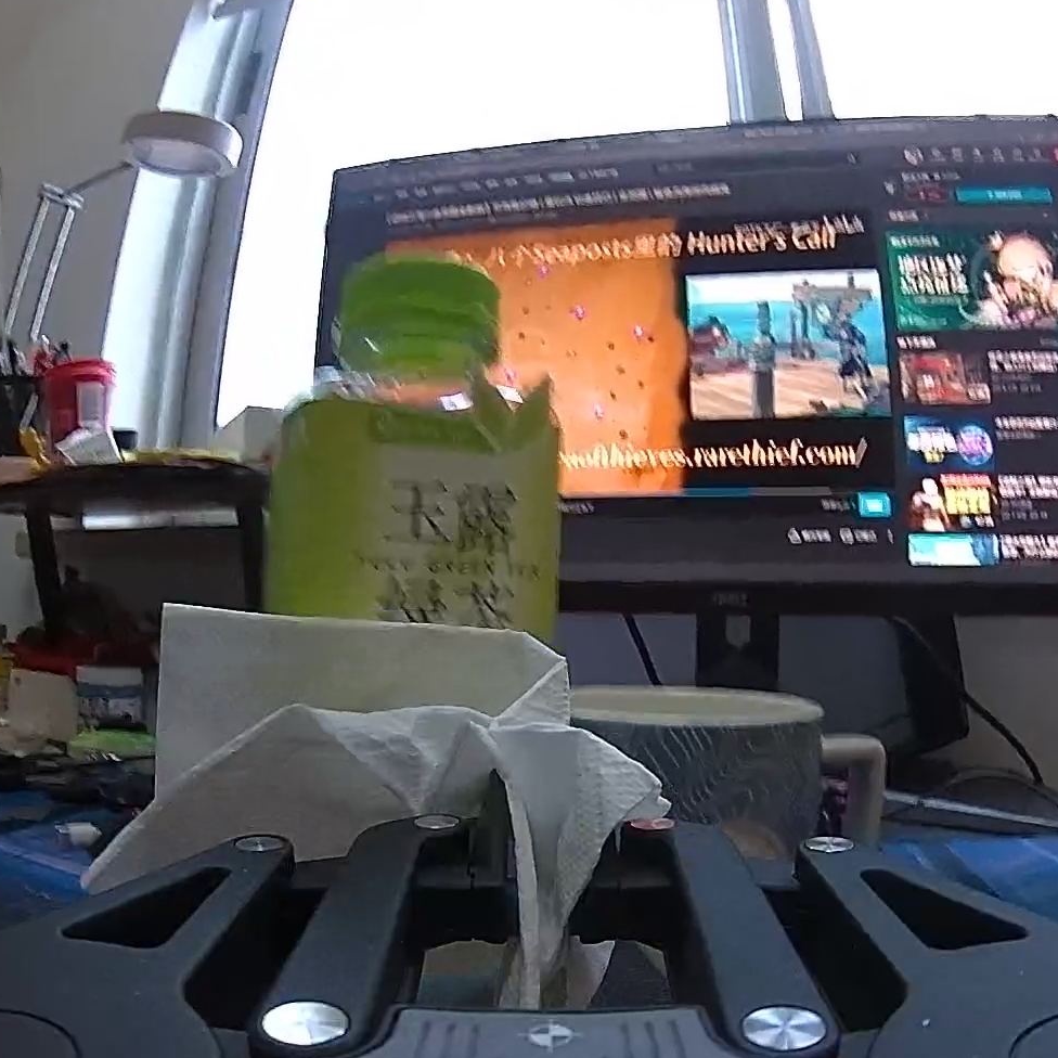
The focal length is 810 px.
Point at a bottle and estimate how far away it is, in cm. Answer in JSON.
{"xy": [416, 474], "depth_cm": 16.5}
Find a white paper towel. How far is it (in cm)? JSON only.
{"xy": [278, 762], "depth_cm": 11.2}
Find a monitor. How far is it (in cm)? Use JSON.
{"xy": [850, 366], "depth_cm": 46.5}
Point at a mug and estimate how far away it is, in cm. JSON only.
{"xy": [735, 762], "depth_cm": 17.7}
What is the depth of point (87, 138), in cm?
80.1
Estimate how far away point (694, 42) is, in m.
0.786
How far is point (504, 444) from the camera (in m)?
0.173
